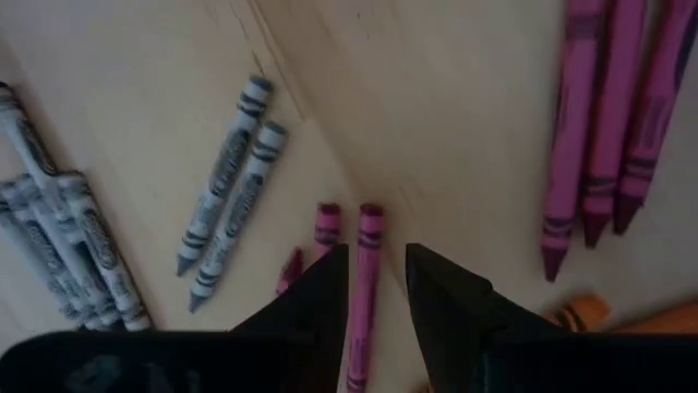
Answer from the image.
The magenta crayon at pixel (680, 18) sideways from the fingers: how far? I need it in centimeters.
8.1 centimeters to the right
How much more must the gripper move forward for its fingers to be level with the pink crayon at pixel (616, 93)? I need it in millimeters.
12 millimeters
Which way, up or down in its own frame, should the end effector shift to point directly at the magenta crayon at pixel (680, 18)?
up
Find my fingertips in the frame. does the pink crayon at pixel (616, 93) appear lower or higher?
higher
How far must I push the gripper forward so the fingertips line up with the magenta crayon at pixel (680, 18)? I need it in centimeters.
1.3 centimeters
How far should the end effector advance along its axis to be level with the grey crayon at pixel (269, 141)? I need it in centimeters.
3.3 centimeters
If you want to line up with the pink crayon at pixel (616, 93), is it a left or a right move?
right
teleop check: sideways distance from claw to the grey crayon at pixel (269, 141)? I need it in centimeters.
4.0 centimeters to the left
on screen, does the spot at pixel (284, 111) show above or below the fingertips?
above
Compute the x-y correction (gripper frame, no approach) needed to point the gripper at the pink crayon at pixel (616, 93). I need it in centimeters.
6.8 centimeters to the right; 5.0 centimeters up
